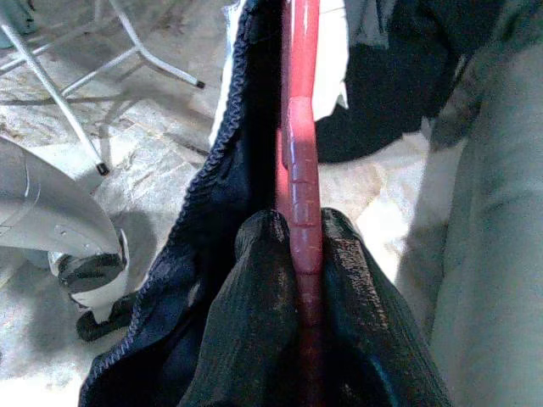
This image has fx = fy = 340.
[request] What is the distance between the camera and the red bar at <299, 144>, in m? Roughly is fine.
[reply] Close to 0.08 m.
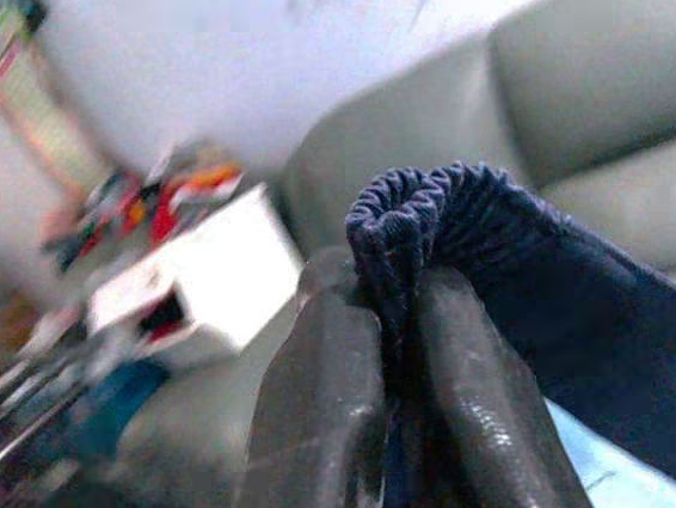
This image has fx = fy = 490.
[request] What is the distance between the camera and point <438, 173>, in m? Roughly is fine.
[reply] Close to 0.09 m.
